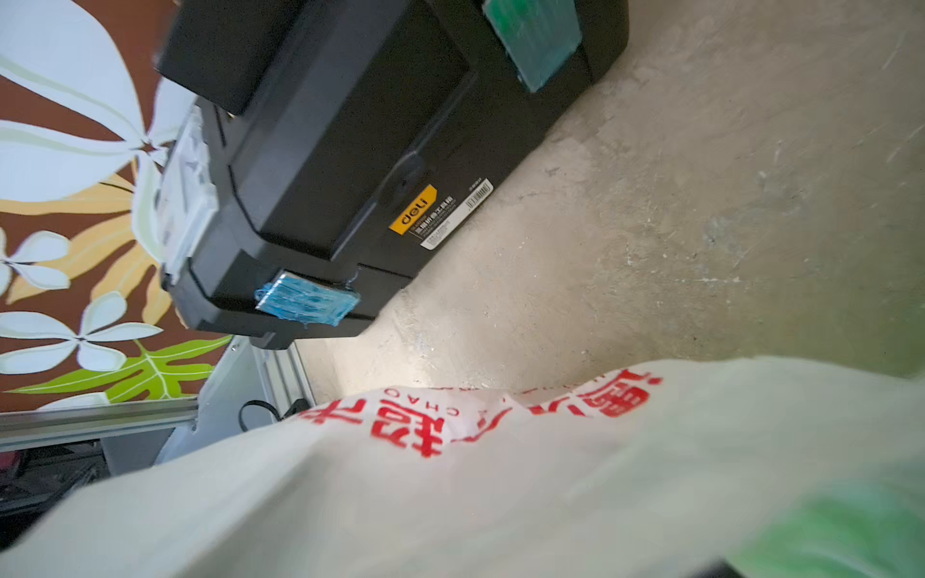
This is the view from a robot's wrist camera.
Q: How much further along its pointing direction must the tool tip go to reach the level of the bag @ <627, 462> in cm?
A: 1.2 cm
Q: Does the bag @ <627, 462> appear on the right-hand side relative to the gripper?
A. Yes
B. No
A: A
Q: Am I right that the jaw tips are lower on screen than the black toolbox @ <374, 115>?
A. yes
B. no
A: A
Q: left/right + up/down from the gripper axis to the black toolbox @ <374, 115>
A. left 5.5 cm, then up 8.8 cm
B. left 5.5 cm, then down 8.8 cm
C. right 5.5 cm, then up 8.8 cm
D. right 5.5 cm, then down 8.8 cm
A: A
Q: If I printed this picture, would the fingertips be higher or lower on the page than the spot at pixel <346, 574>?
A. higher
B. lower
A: A
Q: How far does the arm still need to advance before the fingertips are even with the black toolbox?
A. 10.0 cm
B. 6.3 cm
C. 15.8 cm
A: C
